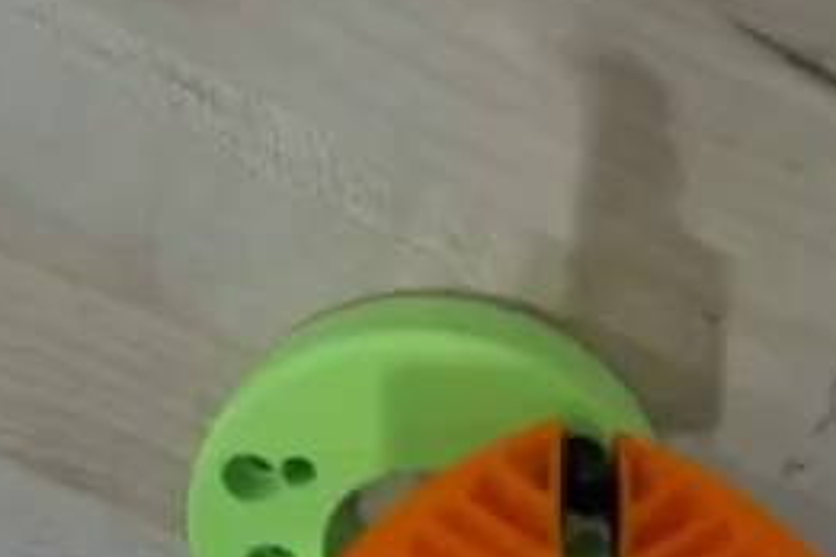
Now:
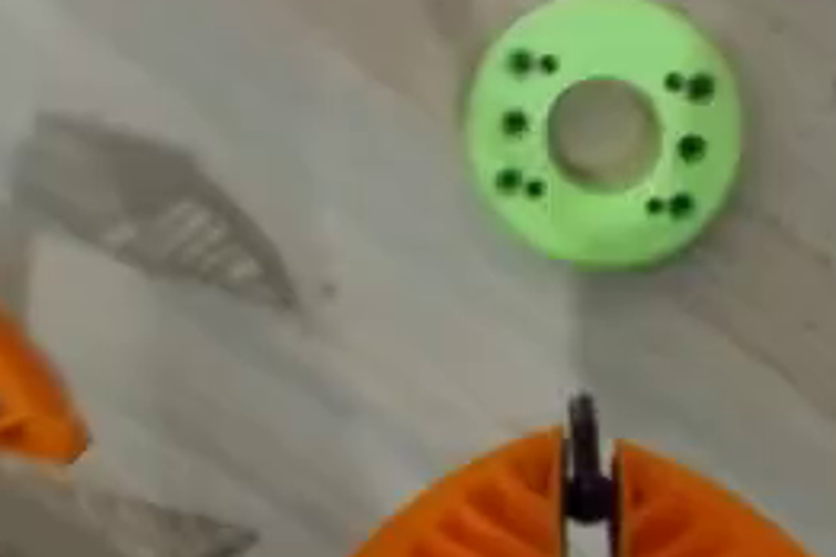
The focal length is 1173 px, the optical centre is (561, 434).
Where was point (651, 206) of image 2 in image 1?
out of view
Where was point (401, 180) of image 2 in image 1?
out of view
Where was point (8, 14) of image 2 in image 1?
out of view
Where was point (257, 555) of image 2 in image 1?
out of view
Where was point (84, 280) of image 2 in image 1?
out of view
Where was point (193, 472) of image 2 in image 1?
out of view
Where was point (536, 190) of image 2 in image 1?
out of view
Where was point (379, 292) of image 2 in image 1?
out of view
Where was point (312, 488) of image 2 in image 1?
out of view
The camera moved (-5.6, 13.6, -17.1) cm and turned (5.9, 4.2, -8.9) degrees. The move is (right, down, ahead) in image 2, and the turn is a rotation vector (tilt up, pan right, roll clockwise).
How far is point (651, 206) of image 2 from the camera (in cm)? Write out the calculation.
Same point in image 1: out of view, so can't triangulate
Depth by eye ≈ 39.2 cm
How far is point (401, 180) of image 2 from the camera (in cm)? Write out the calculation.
Same point in image 1: out of view, so can't triangulate
Depth by eye ≈ 40.8 cm
